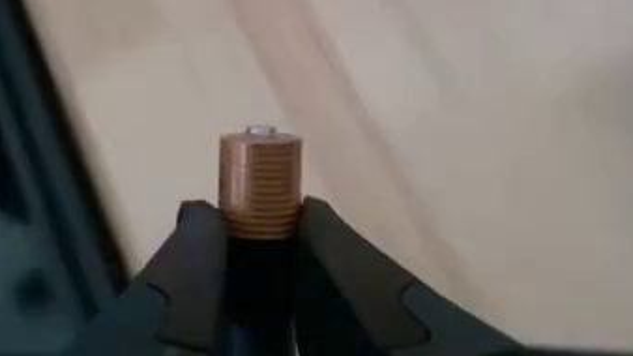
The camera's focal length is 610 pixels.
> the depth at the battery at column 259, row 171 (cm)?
About 9.3cm.
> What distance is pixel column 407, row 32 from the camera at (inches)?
Looks like 8.2in.
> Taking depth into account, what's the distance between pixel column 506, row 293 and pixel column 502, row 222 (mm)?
Straight line: 20mm.
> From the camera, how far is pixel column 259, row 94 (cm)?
Somewhere near 21.0cm.
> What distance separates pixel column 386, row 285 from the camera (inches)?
It's 2.9in away.
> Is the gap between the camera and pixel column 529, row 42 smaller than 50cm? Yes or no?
Yes.
